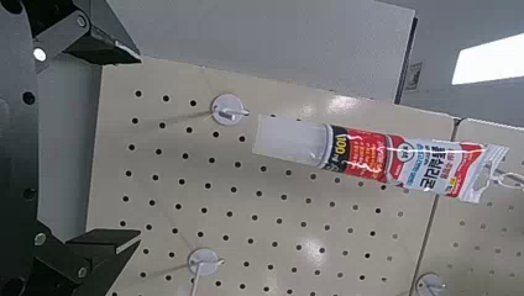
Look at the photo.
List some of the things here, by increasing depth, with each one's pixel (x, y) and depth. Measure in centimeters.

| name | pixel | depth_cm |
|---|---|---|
| white wall hook | [228, 110] | 29.0 |
| beige pegboard | [174, 163] | 29.5 |
| white wall hook | [204, 262] | 30.8 |
| beige pegboard | [477, 249] | 33.9 |

